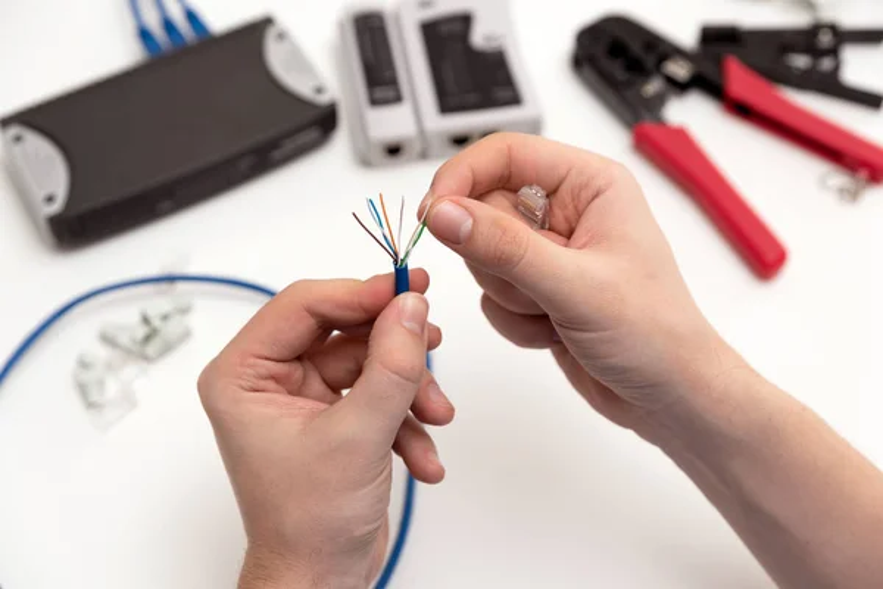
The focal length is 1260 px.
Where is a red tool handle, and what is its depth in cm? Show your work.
Position in the image: (711, 195)
Endpoints: (645, 122), (780, 268)
Size in pixels = sqrt((780 - 645)^2 + (268 - 122)^2) = 199 px
Actual size: about 9.3 cm
Distance from the camera = focal length * actual size / size in pixels = 1260 * 9.3 / 199 = 58.9 cm
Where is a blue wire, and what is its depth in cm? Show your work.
Position in the image: (380, 224)
Endpoints: (368, 199), (393, 252)
Size in pixels = sqrt((393 - 368)^2 + (252 - 199)^2) = 59 px
Actual size: about 2.4 cm
Distance from the camera = focal length * actual size / size in pixels = 1260 * 2.4 / 59 = 51.3 cm
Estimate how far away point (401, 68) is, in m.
0.618
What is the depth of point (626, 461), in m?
0.526
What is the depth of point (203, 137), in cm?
59.3
